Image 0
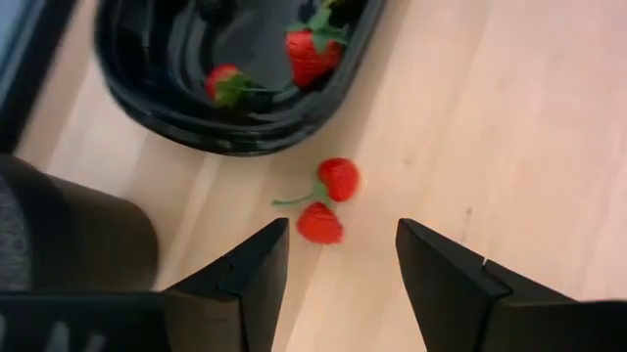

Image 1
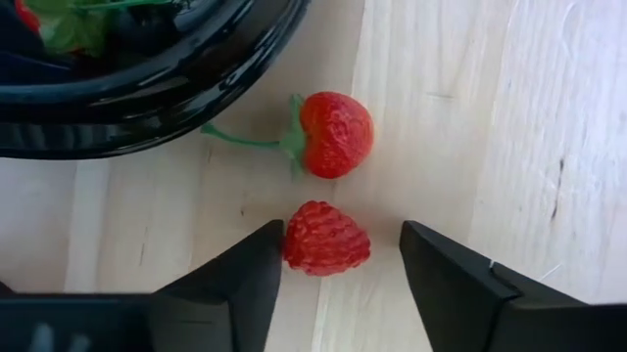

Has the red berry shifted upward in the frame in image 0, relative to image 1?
no

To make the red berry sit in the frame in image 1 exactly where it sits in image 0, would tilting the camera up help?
yes

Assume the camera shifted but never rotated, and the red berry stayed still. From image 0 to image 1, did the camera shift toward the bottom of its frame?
yes

